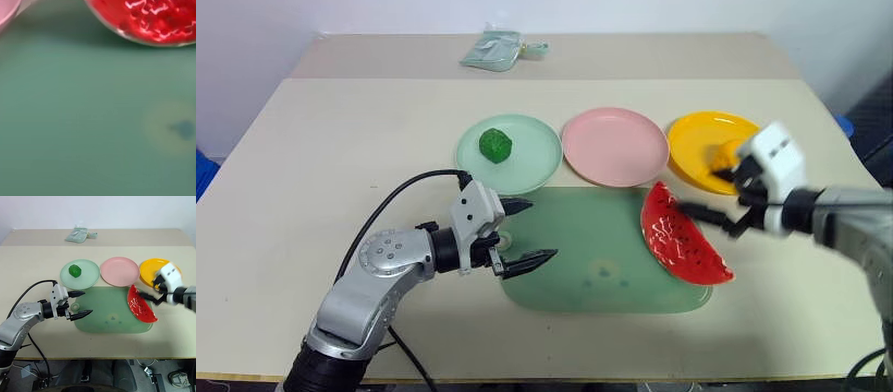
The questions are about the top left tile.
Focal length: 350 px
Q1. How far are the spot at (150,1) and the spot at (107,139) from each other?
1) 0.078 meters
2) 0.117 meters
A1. 2

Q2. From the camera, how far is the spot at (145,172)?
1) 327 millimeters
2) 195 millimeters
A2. 2

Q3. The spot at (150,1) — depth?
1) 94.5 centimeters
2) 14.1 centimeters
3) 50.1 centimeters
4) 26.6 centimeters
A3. 4

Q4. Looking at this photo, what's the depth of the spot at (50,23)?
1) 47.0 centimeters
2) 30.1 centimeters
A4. 2

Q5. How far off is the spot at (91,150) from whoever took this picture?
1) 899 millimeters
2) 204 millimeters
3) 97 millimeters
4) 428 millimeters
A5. 2

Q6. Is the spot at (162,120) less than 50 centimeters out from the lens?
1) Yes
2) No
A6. 1

